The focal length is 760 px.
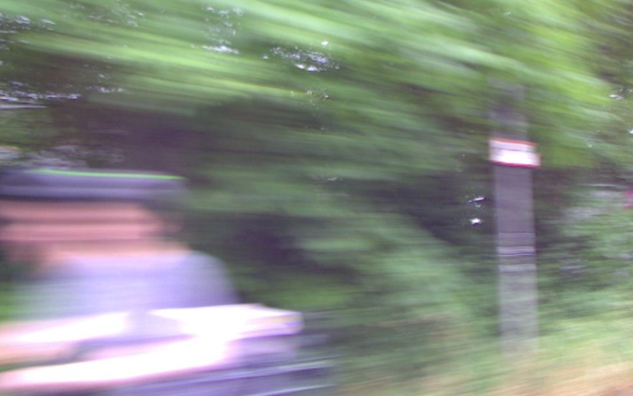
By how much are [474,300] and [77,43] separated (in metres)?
5.32

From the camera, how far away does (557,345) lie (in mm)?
6808

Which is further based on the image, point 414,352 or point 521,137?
point 521,137

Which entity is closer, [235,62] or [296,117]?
[235,62]

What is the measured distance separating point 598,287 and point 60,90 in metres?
7.21

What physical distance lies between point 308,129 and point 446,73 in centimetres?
121

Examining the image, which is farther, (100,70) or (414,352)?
(414,352)

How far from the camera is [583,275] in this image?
8.70m

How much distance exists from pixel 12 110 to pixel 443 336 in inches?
146

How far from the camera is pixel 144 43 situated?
3.53m

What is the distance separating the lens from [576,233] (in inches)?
357

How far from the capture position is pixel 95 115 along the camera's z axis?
4679mm

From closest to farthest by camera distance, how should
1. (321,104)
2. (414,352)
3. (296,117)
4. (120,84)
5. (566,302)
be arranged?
(120,84) → (321,104) → (296,117) → (414,352) → (566,302)

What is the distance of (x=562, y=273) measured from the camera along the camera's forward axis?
387 inches

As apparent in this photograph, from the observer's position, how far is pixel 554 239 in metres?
9.65

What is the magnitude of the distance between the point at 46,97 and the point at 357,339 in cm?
304

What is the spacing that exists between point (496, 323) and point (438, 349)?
93.7 inches

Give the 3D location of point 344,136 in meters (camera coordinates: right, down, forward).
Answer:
(0.18, -0.38, 4.95)

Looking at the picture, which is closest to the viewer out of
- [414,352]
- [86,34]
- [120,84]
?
[86,34]

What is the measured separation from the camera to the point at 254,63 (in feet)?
13.9

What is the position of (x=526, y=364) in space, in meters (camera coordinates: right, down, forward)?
(1.79, 1.37, 6.49)

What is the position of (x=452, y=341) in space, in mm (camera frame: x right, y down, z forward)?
(1168, 1193, 6540)

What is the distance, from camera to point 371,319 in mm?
5457
